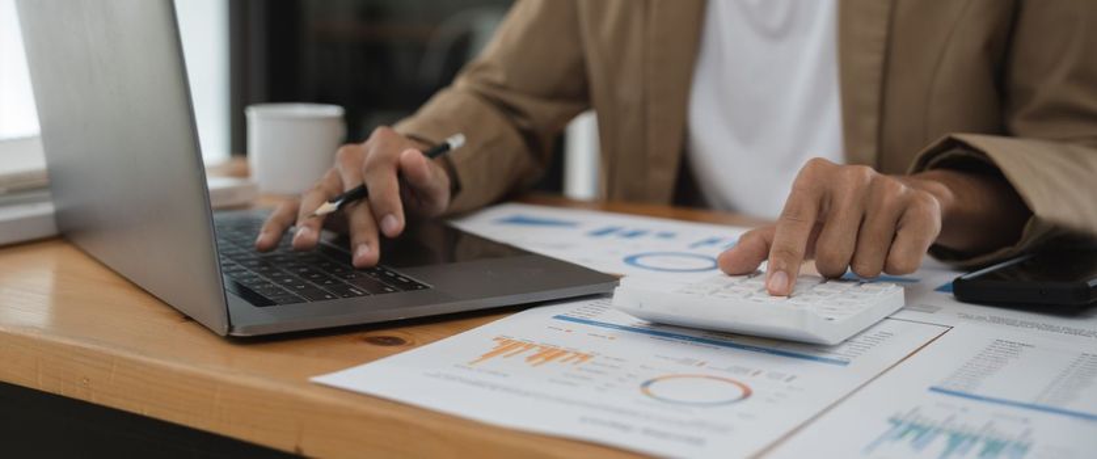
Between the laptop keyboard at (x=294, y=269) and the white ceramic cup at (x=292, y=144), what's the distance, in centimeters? Around 45.3 centimeters
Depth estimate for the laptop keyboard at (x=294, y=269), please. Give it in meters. Around 1.144 meters
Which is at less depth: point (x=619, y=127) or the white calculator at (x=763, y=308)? The white calculator at (x=763, y=308)
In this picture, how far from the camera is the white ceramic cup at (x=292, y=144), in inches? Around 62.1 inches
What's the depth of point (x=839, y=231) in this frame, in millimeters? Around 1107 millimeters
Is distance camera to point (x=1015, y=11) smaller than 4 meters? Yes
